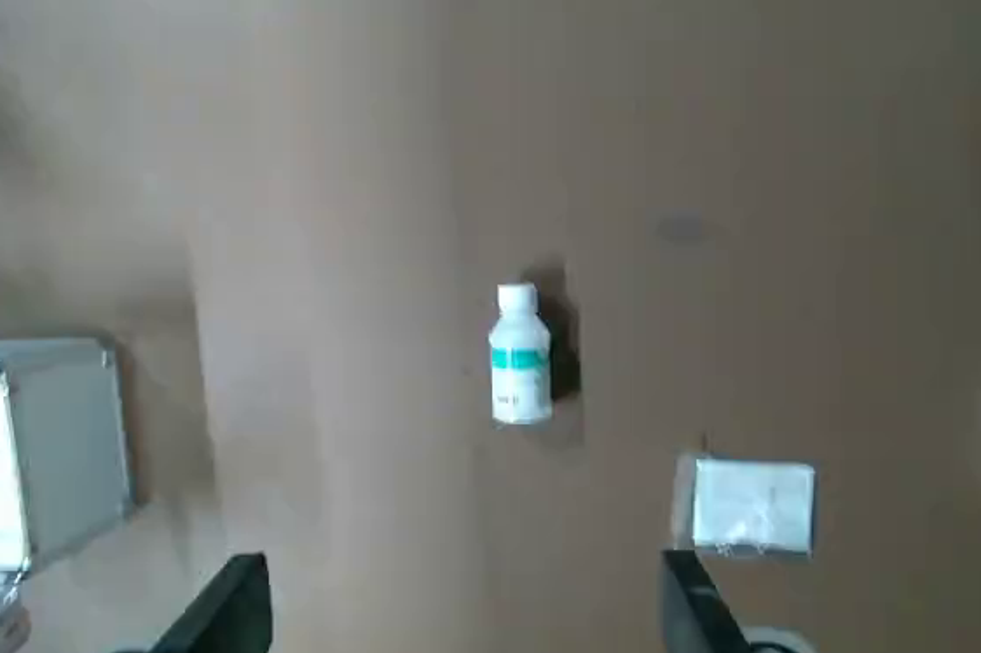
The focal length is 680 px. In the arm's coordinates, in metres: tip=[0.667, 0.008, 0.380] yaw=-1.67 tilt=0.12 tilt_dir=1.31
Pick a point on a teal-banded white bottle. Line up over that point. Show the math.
Teal-banded white bottle: pixel (519, 364)
Spot straight below the gripper: (556, 345)
Gap right in the image ≈ -0.024 m
Gap up in the image ≈ -0.007 m
Image right, in the arm's axes = (cos(yaw), sin(yaw)) = (cos(-1.67), sin(-1.67)) = (-0.099, -0.995)
Image up, in the arm's axes = (-sin(yaw), cos(yaw)) = (0.995, -0.099)
Move = gap right × image right + gap up × image up = -0.024 × (-0.099, -0.995) + (-0.007) × (0.995, -0.099) = (-0.005, 0.025) m
Goal = tip + move = (0.667, 0.008) + (-0.005, 0.025) = (0.662, 0.033) m
Length of the move = √((-0.005)² + 0.025²) = 0.025 m
Lined up before moving (within 0.02 m)? 0.025 ≥ 0.02, so no
